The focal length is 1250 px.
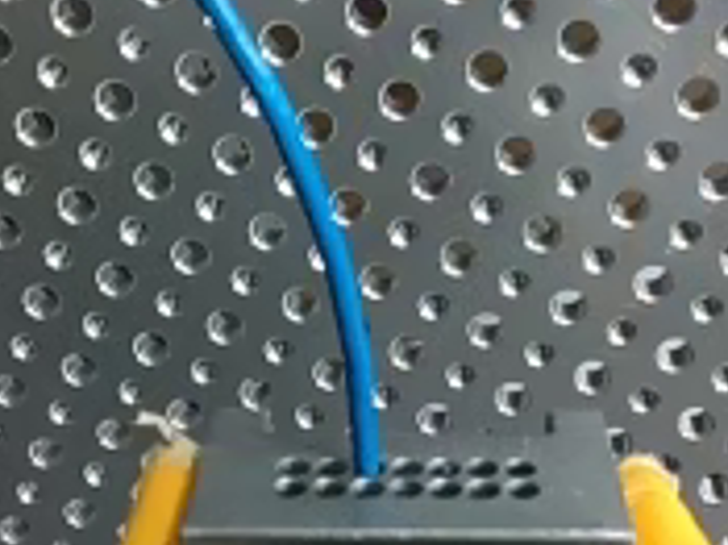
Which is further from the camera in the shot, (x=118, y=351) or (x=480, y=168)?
(x=118, y=351)

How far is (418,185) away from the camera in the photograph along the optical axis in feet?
0.931

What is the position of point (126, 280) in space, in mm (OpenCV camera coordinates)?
(-57, 2, 303)

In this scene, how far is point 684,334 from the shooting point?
291 mm

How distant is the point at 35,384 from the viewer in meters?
0.315

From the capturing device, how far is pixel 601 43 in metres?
0.262

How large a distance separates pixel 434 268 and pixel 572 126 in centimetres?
4.6

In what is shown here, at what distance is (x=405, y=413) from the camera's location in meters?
0.309

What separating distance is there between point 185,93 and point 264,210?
0.104 feet

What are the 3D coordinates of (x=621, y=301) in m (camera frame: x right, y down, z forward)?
(0.060, 0.007, 0.289)

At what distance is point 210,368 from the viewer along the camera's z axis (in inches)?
12.25

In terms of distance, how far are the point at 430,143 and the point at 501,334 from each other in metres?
0.051

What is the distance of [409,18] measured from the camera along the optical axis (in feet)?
0.867

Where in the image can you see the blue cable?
[297, 151]

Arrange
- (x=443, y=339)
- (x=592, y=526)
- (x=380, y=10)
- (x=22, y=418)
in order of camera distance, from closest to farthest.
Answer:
(x=592, y=526) → (x=380, y=10) → (x=443, y=339) → (x=22, y=418)

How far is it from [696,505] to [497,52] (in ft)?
0.419

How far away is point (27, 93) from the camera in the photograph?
28.0 centimetres

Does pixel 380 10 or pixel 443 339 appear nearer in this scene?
pixel 380 10
